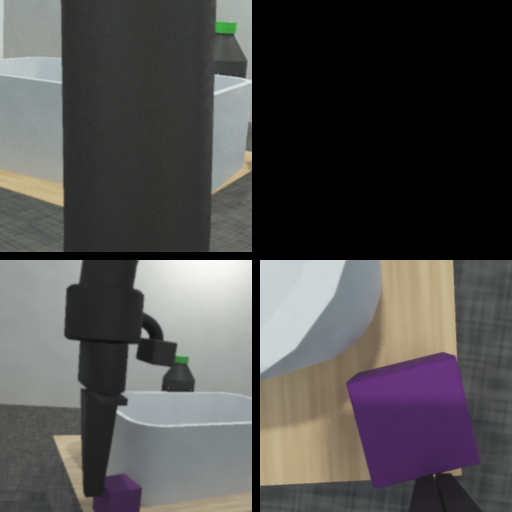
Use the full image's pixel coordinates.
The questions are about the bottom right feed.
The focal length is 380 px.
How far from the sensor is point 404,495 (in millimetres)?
160

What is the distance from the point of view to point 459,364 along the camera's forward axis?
15.3 centimetres

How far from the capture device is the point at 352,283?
0.08 m

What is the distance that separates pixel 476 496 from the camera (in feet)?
0.52

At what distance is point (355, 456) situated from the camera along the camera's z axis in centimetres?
15.8

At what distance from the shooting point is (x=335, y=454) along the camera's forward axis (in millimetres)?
158

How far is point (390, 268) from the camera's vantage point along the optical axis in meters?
0.15

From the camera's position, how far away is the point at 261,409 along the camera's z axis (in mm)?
157

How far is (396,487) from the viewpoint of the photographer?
0.524 feet
